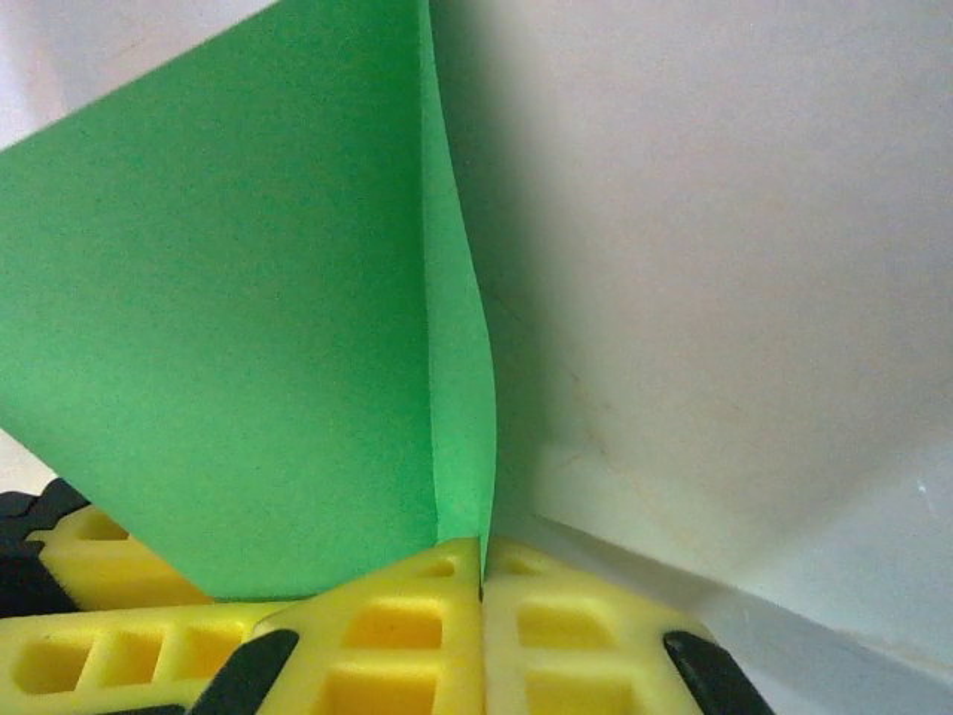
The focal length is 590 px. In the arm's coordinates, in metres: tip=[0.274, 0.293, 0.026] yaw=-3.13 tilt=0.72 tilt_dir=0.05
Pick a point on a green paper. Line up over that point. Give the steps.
Green paper: at (222, 344)
Where the gripper would land: (534, 520)
Error right in the picture: about -0.032 m
Error up in the picture: about 0.036 m
Picture right, in the arm's axes = (cos(yaw), sin(yaw)) = (cos(-3.13), sin(-3.13)) = (-1.000, -0.012)
Picture up, in the arm's axes = (-sin(yaw), cos(yaw)) = (0.012, -1.000)
Move = error right * picture right + error up * picture up = -0.032 * (-1.000, -0.012) + 0.036 * (0.012, -1.000) = (0.032, -0.036) m
New position = tip + move = (0.274, 0.293) + (0.032, -0.036) = (0.306, 0.257) m
Length of the move = sqrt(0.032^2 + (-0.036)^2) = 0.048 m
Lined up before the move (within 0.02 m)? 0.048 >= 0.02, so no
